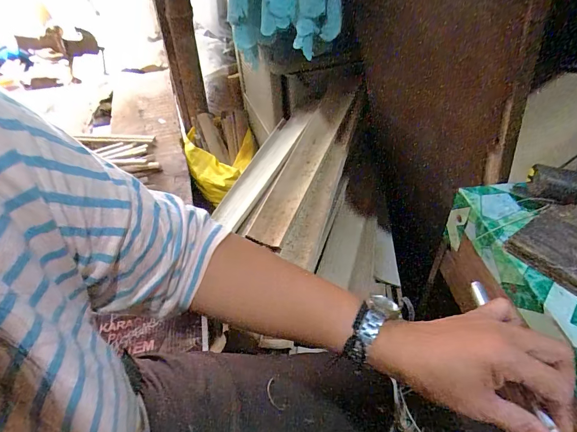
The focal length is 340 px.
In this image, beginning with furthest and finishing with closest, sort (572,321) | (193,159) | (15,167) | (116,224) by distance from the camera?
(193,159) → (572,321) → (116,224) → (15,167)

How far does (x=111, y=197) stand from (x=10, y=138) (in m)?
0.073

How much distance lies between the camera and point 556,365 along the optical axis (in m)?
0.249

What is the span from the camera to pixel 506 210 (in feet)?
1.366

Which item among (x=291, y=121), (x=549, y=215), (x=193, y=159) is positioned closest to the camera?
(x=549, y=215)

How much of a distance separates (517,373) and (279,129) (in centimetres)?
62.9

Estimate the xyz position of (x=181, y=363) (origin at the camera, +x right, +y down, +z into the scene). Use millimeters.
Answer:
(-143, 196, 453)

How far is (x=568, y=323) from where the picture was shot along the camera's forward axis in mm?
308

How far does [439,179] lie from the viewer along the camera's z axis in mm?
633

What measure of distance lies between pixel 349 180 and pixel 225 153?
537 mm

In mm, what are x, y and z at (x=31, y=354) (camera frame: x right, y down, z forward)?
(-131, 70, 173)

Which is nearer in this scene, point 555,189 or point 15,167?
point 15,167

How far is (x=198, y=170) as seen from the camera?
1082 millimetres

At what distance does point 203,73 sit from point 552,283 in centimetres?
124.1

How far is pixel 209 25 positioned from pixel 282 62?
619 mm

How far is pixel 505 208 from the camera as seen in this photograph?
1.374ft

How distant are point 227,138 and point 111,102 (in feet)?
2.297

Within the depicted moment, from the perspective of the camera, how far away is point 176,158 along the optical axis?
1.109 meters

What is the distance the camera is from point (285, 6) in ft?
1.893

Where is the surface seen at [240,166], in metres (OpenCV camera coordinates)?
(-0.141, -0.147, 1.004)

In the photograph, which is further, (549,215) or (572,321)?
(549,215)

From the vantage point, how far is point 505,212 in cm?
41.3

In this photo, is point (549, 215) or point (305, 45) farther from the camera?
point (305, 45)
